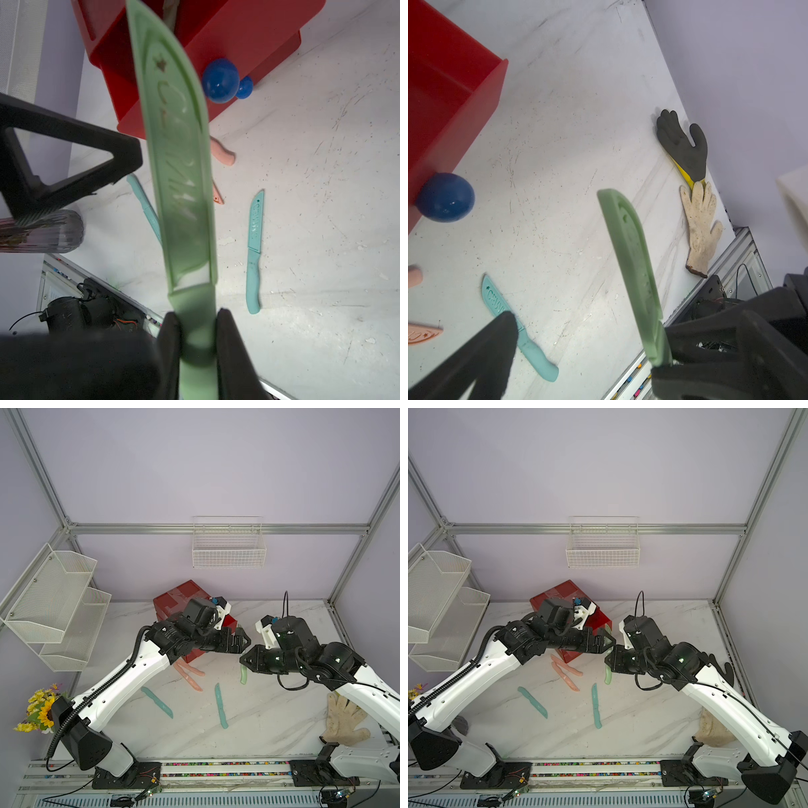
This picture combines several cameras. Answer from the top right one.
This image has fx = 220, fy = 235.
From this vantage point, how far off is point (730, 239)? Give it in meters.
0.600 m
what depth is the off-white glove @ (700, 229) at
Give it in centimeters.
53.2 cm
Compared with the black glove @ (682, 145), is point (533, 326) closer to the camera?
yes
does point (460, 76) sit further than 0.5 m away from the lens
no
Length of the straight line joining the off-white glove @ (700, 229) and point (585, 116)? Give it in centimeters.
35.9 cm
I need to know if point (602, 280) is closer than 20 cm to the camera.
no
